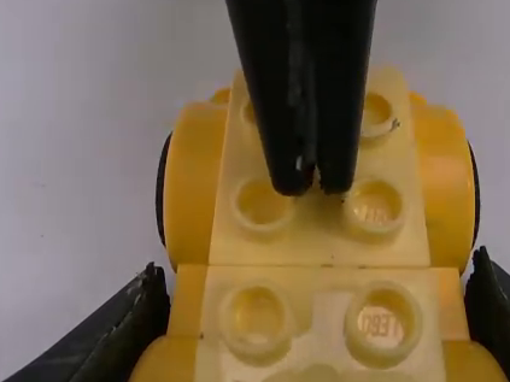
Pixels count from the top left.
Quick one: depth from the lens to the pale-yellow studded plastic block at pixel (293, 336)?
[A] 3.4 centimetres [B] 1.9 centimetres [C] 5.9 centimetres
C
